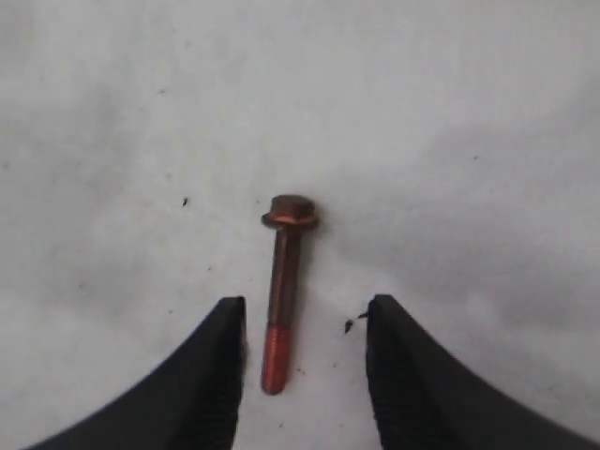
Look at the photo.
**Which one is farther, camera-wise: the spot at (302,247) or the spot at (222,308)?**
the spot at (302,247)

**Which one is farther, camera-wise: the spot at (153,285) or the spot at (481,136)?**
the spot at (153,285)

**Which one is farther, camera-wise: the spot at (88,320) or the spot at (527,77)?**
the spot at (88,320)

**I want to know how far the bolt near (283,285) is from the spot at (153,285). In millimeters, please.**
approx. 58 mm

